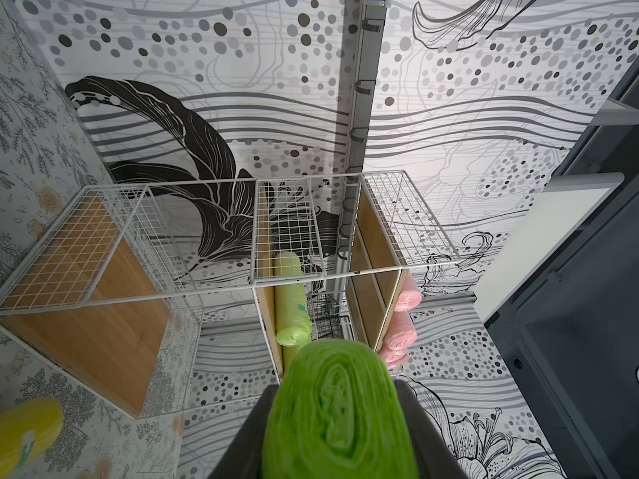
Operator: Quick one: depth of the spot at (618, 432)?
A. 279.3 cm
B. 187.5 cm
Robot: B. 187.5 cm
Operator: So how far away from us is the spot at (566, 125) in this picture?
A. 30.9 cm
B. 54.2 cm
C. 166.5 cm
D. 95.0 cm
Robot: B. 54.2 cm
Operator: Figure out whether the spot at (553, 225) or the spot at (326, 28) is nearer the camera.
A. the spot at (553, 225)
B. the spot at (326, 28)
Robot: B. the spot at (326, 28)
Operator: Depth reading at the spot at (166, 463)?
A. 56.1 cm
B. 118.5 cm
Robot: A. 56.1 cm
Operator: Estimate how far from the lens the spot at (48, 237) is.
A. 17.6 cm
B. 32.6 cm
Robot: B. 32.6 cm
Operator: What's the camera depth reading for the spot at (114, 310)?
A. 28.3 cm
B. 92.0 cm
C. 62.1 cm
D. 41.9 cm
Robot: D. 41.9 cm
